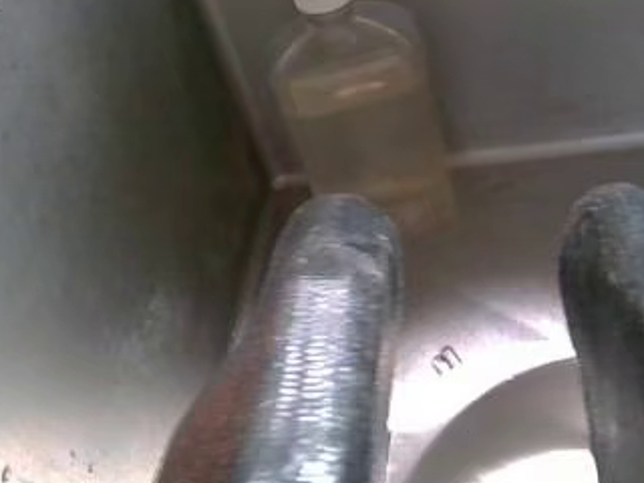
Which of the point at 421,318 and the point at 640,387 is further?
the point at 421,318

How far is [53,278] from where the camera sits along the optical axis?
281mm

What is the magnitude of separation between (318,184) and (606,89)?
0.16 metres

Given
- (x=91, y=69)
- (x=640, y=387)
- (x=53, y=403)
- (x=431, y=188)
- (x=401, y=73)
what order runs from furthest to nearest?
(x=431, y=188) > (x=401, y=73) > (x=91, y=69) > (x=53, y=403) > (x=640, y=387)

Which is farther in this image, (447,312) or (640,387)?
(447,312)

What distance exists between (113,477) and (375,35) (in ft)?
0.70

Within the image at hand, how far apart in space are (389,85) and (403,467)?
0.17m

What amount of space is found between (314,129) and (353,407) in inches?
13.21

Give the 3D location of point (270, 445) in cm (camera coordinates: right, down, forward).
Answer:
(-0.4, 1.5, 6.0)

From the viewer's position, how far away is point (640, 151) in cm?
42.9

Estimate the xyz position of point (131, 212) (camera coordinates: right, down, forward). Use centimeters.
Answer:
(-7.5, -1.3, 33.0)

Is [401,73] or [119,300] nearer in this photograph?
[119,300]

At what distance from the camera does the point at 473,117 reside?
1.447 ft

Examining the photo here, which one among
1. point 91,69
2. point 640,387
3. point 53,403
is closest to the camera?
point 640,387

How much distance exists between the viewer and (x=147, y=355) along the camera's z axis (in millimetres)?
332

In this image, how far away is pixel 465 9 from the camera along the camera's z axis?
1.294 feet

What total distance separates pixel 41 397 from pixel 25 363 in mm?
13

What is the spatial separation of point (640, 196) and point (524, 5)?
1.079 feet

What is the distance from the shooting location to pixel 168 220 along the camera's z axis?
1.173 feet

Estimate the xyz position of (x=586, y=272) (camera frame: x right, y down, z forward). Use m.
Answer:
(0.028, 0.003, 0.083)

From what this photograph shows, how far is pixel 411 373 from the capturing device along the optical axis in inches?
15.07

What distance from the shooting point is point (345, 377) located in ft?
0.21

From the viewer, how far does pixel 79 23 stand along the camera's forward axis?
0.31 m
